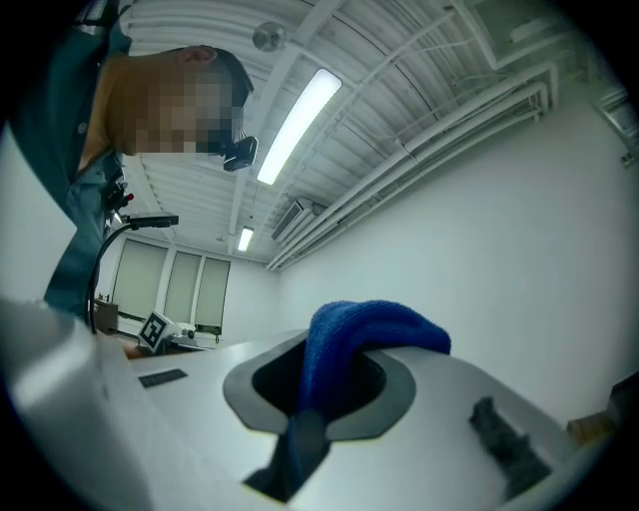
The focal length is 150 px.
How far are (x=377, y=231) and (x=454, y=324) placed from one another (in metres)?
1.241

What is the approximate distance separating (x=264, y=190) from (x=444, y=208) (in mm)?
2122

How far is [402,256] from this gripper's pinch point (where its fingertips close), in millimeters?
1540

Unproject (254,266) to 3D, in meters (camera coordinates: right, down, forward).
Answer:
(-1.665, 0.279, 3.461)

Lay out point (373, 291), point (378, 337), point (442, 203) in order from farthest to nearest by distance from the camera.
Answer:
point (373, 291)
point (442, 203)
point (378, 337)

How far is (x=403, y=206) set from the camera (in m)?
1.501

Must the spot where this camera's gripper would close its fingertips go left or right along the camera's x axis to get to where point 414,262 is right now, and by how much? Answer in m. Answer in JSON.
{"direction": "right", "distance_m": 0.882}

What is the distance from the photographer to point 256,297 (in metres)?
3.264

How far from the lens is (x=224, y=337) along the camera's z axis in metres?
2.629

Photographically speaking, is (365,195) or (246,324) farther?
(246,324)

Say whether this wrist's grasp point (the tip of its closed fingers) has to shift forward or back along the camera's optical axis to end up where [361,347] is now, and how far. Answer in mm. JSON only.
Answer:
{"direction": "back", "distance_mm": 29}

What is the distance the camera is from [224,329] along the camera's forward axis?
8.816ft

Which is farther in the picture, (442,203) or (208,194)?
(208,194)

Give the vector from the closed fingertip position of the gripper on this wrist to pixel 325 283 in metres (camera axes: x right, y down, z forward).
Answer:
(0.057, 0.381, 2.160)

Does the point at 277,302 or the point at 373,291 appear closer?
the point at 373,291

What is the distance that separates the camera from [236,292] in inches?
120.66

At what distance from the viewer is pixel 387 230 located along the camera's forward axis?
5.310 feet

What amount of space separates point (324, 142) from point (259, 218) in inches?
64.62

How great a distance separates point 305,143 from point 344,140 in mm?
410

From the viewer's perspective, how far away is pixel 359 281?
1779 mm

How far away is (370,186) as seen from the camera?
60.57 inches

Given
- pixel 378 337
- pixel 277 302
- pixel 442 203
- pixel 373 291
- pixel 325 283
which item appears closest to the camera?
pixel 378 337

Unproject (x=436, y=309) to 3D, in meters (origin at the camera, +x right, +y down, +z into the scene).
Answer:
(0.957, 0.457, 1.046)

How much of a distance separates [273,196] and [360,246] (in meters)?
1.401

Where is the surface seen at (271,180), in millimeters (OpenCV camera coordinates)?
(-517, -756, 1374)

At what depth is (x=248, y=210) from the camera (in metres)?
2.223

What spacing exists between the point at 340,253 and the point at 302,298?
3.902ft
